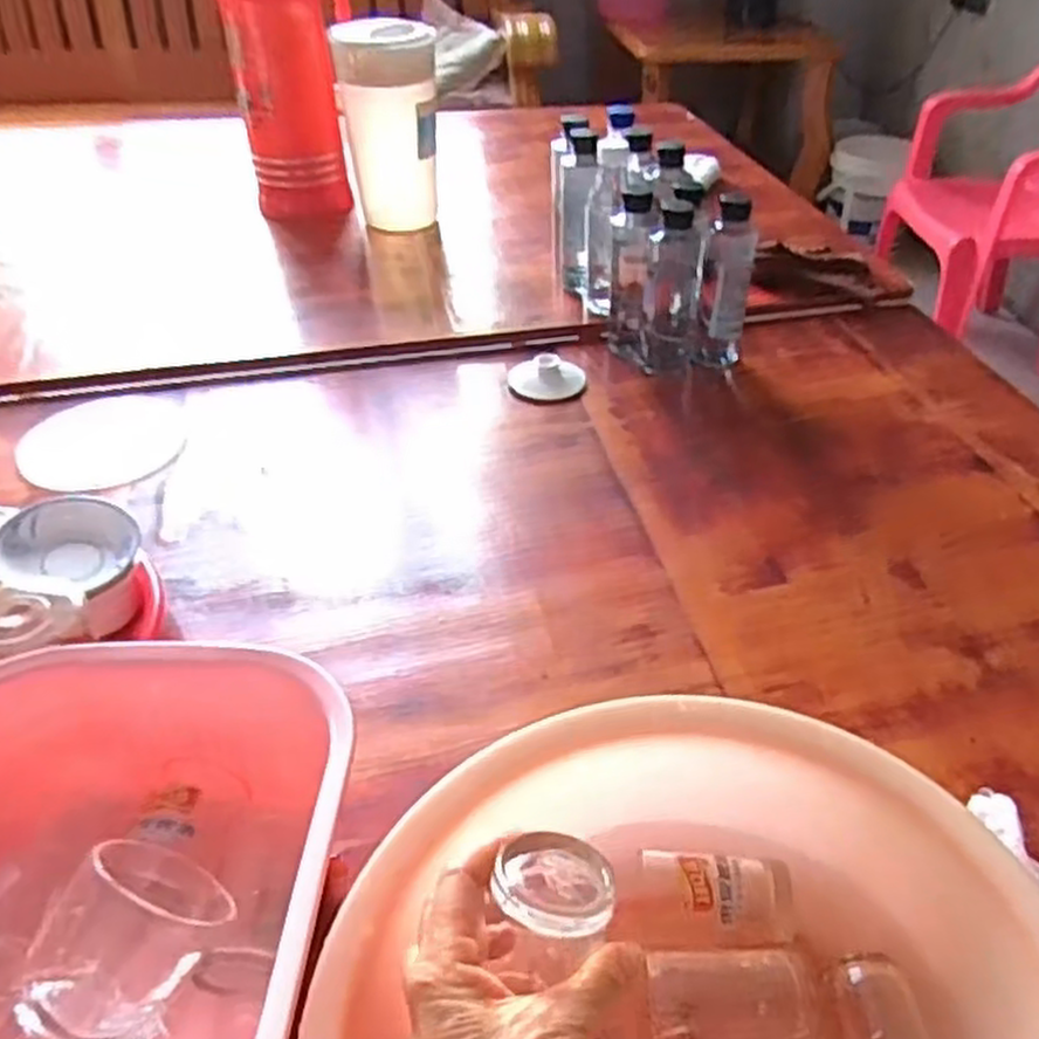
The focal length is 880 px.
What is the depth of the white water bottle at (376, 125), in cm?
115.7
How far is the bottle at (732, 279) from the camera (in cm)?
93.0
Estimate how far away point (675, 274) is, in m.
0.89
